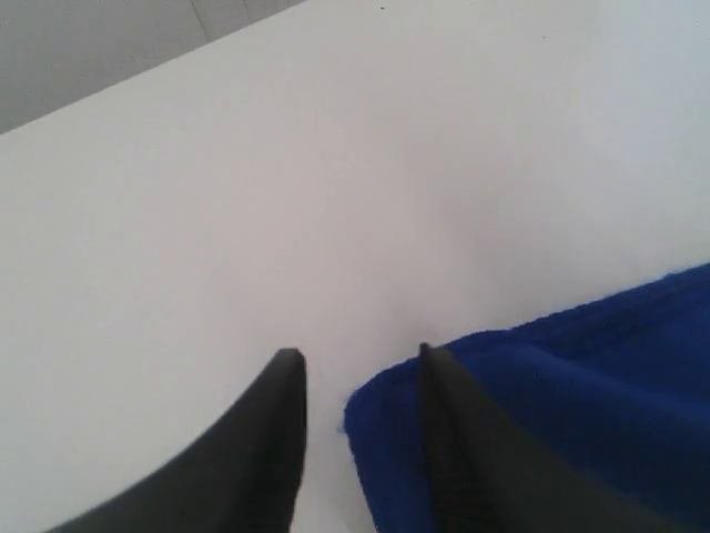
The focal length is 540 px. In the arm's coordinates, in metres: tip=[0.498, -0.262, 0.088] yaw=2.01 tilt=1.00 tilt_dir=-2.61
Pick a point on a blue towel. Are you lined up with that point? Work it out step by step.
Blue towel: at (605, 378)
Going straight down, the gripper lands at: (387, 467)
Offset right in the picture ≈ 0.070 m
Offset up in the picture ≈ 0.024 m
Picture right, in the arm's axes = (cos(yaw), sin(yaw)) = (cos(2.01), sin(2.01)) = (-0.425, 0.905)
Picture up, in the arm's axes = (-sin(yaw), cos(yaw)) = (-0.905, -0.425)
Move = offset right × picture right + offset up × picture up = 0.070 × (-0.425, 0.905) + 0.024 × (-0.905, -0.425) = (-0.051, 0.053) m
Goal = tip + move = (0.498, -0.262) + (-0.051, 0.053) = (0.447, -0.209) m
Distance to move = √((-0.051)² + 0.053²) = 0.074 m
Lined up (within 0.02 m)? 0.074 ≥ 0.02, so no
